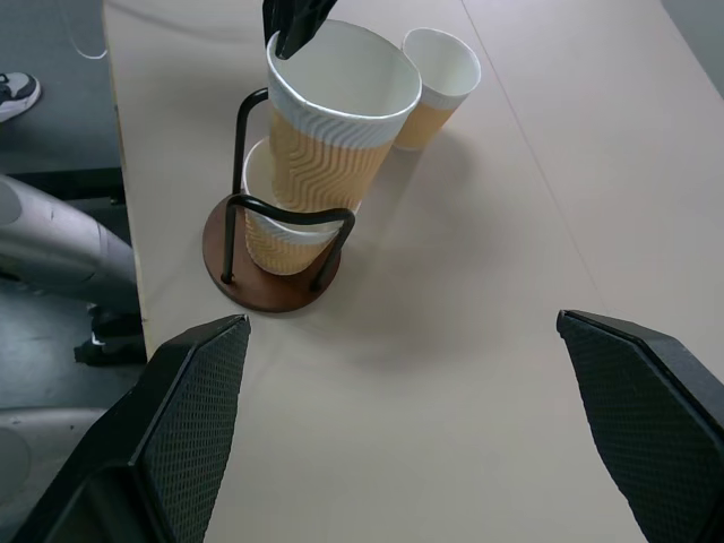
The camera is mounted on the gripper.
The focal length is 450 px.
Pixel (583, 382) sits 95 mm from the camera.
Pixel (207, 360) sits 79 mm from the camera.
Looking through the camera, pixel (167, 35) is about 400 mm away.
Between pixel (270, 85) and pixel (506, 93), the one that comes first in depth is pixel (270, 85).
